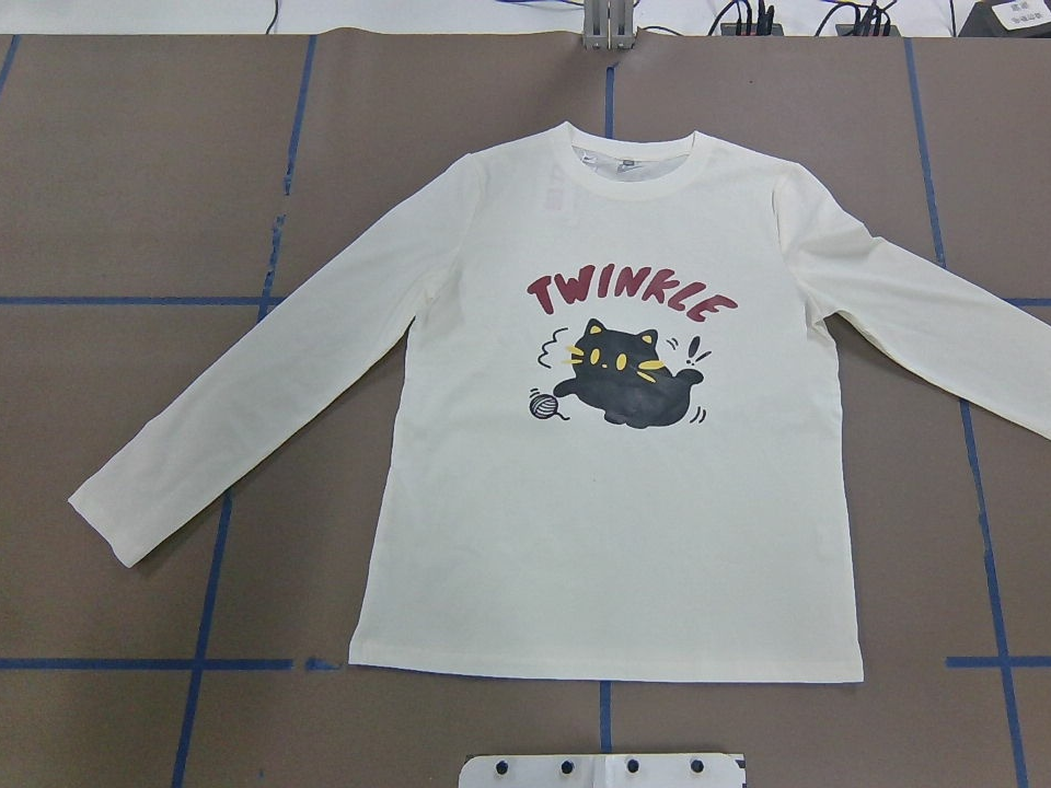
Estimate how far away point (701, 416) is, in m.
0.841
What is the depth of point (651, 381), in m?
0.858
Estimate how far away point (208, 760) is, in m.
0.717
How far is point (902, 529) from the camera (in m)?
0.808
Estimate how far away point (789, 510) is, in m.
0.811
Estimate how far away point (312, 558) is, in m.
0.790
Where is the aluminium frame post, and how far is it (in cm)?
(608, 24), 99.1 cm
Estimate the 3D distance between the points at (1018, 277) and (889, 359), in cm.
20.6
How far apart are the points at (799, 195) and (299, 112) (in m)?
0.646
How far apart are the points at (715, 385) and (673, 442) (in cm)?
8.4
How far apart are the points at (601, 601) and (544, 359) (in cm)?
27.5
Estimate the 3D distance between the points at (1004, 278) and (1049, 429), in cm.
19.0
